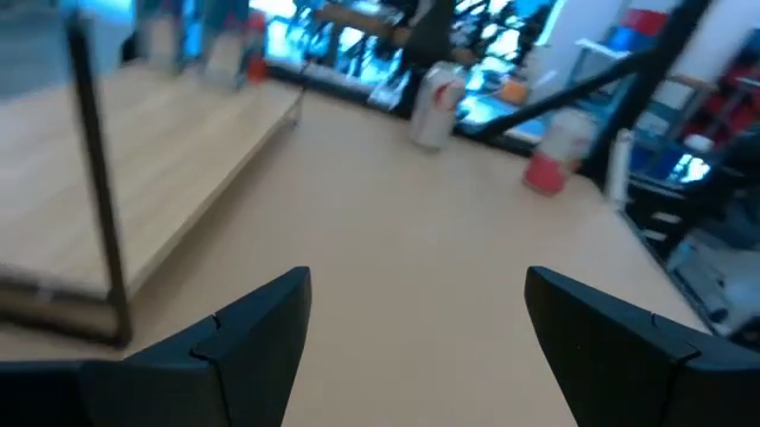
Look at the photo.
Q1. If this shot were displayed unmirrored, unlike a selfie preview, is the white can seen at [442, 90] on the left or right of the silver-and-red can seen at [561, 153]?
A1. left

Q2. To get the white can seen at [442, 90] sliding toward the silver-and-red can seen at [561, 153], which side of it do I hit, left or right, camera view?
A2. left

